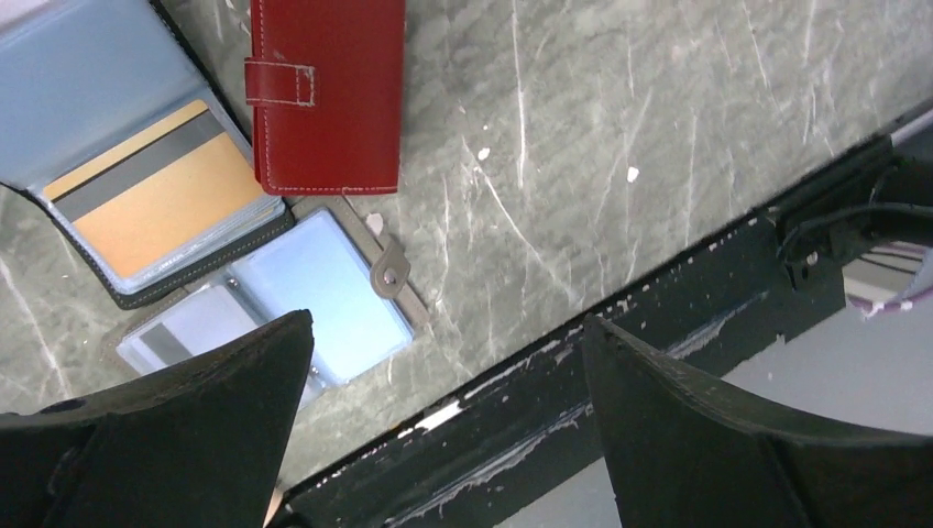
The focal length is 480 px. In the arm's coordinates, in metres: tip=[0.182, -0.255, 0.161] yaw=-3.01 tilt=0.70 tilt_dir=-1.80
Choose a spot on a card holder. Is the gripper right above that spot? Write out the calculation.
Card holder: pixel (309, 272)
Going straight down, the gripper lands at: (390, 248)
Error right in the picture ~ -0.044 m
Error up in the picture ~ -0.015 m
Picture right, in the arm's axes = (cos(yaw), sin(yaw)) = (cos(-3.01), sin(-3.01)) = (-0.991, -0.131)
Picture up, in the arm's axes = (-sin(yaw), cos(yaw)) = (0.131, -0.991)
Move = error right * picture right + error up * picture up = -0.044 * (-0.991, -0.131) + (-0.015) * (0.131, -0.991) = (0.042, 0.021) m
Goal = tip + move = (0.182, -0.255) + (0.042, 0.021) = (0.224, -0.234) m
Distance to move = sqrt(0.042**2 + 0.021**2) = 0.047 m
Lined up (within 0.02 m)? 0.047 >= 0.02, so no
